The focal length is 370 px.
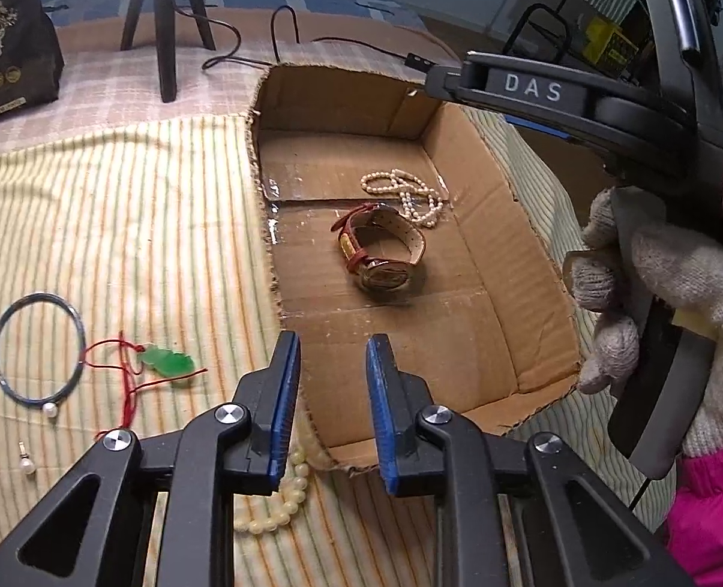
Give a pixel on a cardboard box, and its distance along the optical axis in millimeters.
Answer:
(474, 346), 245 millimeters

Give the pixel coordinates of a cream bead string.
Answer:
(279,502)

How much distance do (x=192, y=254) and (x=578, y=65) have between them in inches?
103.02

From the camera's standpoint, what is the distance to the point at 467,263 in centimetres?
28.0

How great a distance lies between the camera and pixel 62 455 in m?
0.135

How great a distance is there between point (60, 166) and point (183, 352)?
179 mm

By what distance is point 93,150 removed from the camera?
0.215 m

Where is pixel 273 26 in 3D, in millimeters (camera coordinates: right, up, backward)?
(-109, 341, -376)

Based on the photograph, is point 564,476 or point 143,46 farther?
point 143,46

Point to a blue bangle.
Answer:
(39, 346)

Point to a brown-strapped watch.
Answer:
(381, 253)

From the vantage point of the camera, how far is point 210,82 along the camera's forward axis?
294mm

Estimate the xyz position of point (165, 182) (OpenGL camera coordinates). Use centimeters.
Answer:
(-13.8, 7.6, -22.7)

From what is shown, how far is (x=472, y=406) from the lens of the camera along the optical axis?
226 millimetres

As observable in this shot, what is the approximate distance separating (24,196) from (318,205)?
22.8 cm

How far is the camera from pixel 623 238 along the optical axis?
0.372ft

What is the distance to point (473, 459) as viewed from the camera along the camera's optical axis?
68 millimetres

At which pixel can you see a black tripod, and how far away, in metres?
[168, 4], 0.214 metres

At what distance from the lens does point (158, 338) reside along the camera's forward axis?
0.184 meters

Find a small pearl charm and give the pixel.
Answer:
[25, 463]

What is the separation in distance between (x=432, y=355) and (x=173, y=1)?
35.7 centimetres

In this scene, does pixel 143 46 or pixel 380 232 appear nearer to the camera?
pixel 380 232

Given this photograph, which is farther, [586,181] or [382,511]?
[586,181]
